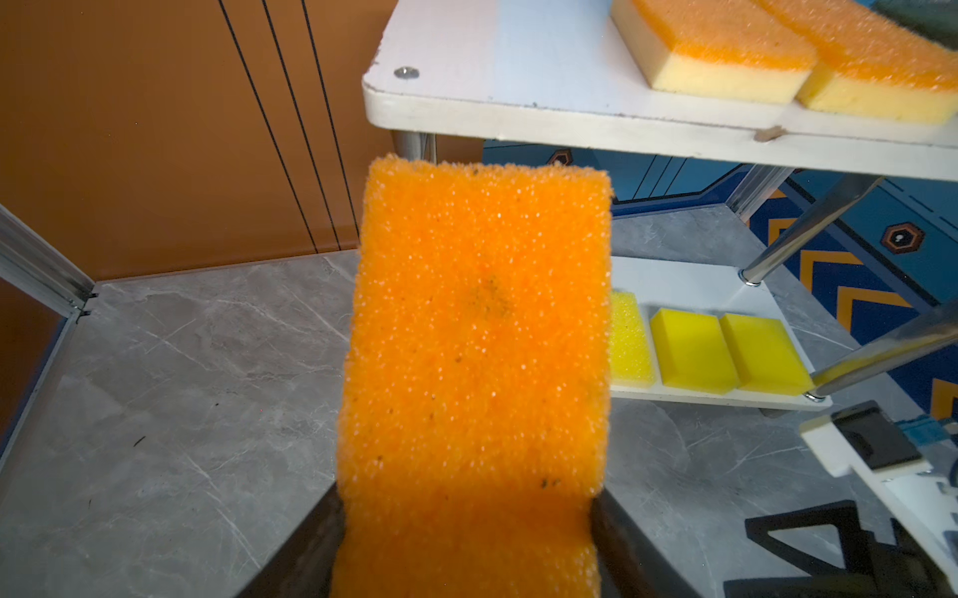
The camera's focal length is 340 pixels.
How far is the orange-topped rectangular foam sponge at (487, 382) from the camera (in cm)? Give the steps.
Real size: about 6.5 cm
Opposite edges: (345, 375), (608, 389)
Size in pixels = sqrt((608 - 345)^2 + (389 - 375)^2) = 263 px
Distance from the camera = focal length * real size / size in pixels = 340 * 6.5 / 263 = 8.4 cm
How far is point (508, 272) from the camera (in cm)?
8.6
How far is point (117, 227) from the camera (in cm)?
45.8
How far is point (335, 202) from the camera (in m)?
0.509
